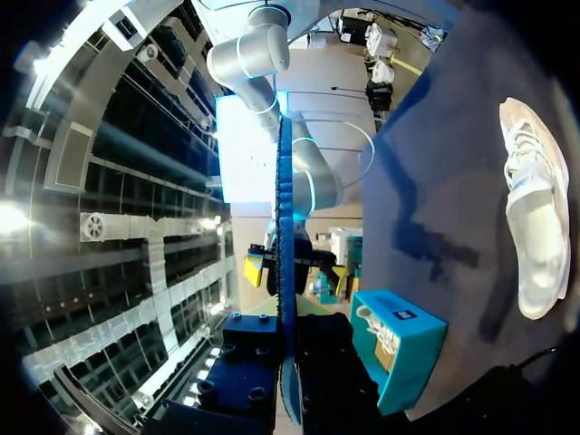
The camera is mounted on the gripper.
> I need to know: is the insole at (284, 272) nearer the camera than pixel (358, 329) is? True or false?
true
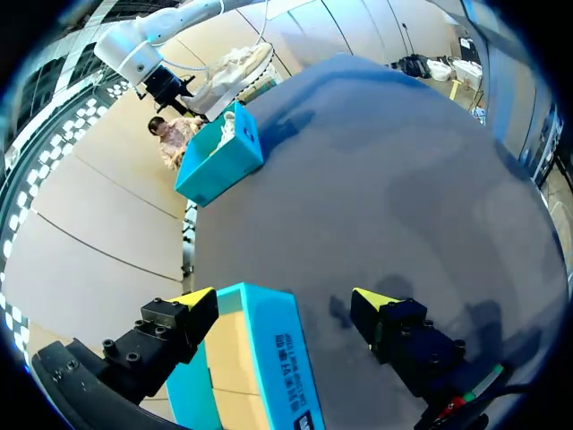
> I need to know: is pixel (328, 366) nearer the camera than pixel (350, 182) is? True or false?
true
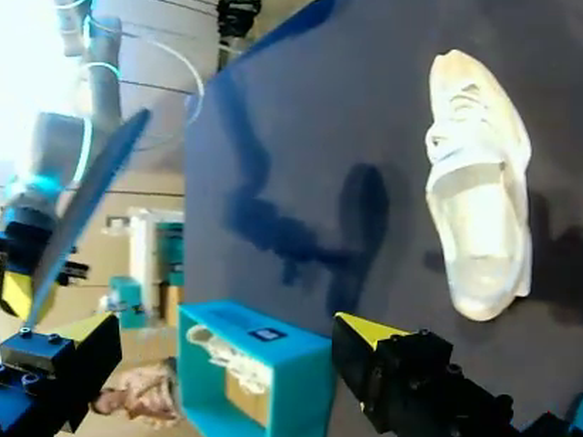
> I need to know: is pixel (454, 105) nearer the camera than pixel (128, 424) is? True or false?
true
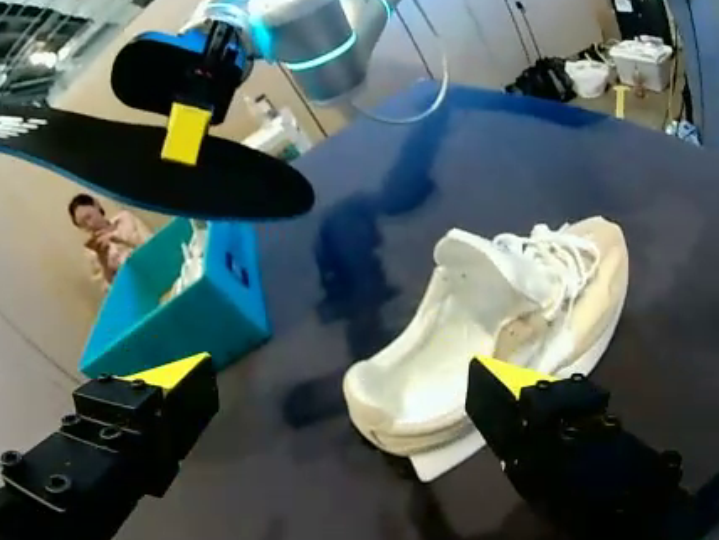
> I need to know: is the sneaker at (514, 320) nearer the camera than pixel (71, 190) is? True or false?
true
